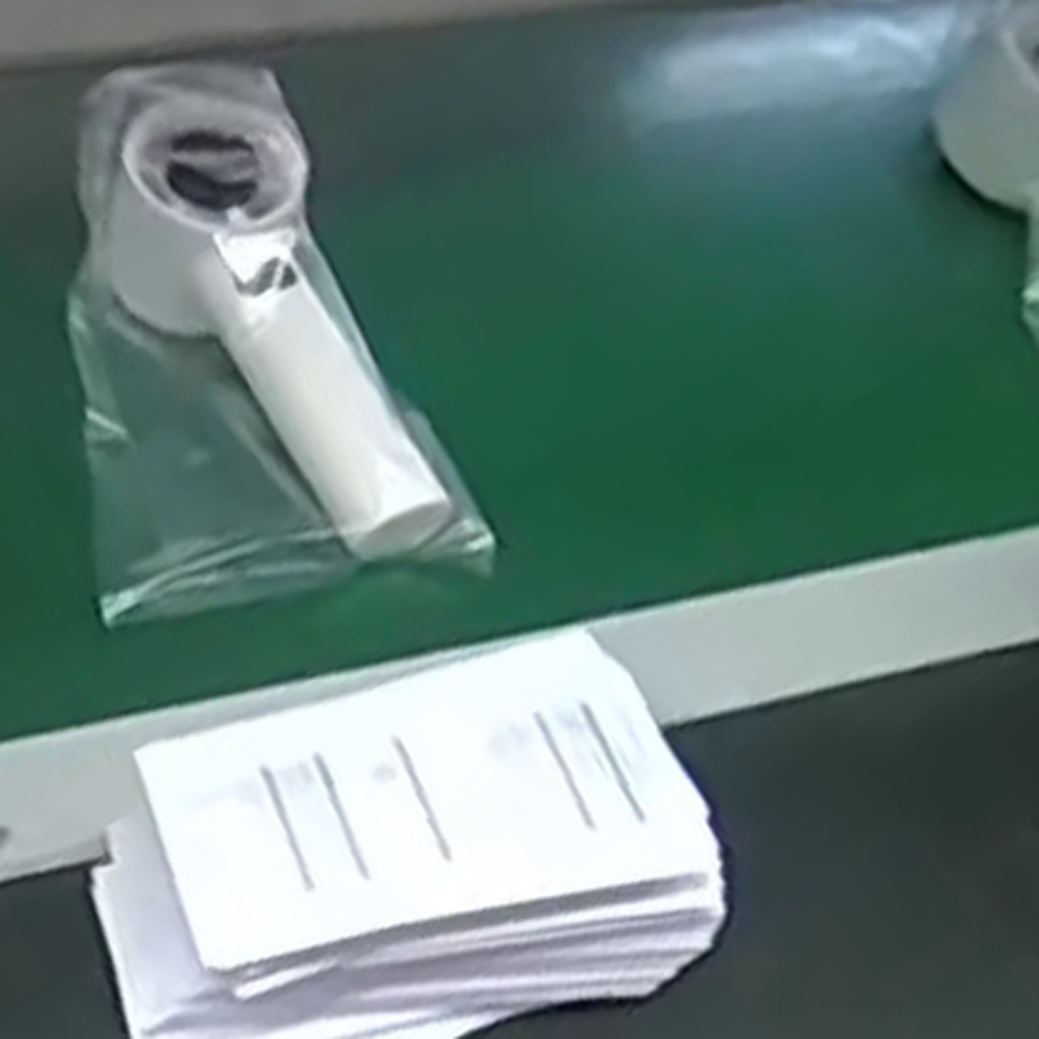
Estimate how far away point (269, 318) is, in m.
0.554
